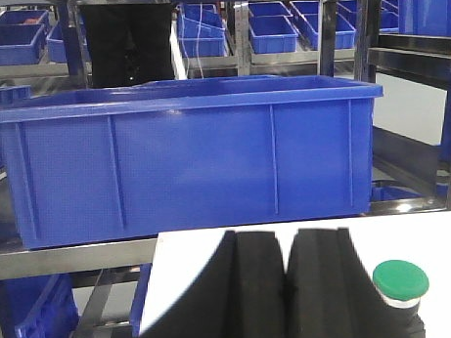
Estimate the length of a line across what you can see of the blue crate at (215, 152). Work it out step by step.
Actual size ≈ 43.1 cm
Edge pixels: (7, 174), (370, 136)
Apparent size = √((370 − 7)² + (174 − 136)²) = 365 px
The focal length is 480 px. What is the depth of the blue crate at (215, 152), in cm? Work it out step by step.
Distance = focal length × actual size ÷ apparent size = 480 × 43.1 ÷ 365 = 56.7 cm
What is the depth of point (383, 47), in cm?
122.7
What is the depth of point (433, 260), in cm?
46.4
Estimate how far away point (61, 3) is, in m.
1.067
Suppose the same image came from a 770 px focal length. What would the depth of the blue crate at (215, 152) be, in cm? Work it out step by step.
Distance = focal length × actual size ÷ apparent size = 770 × 43.1 ÷ 365 = 90.9 cm
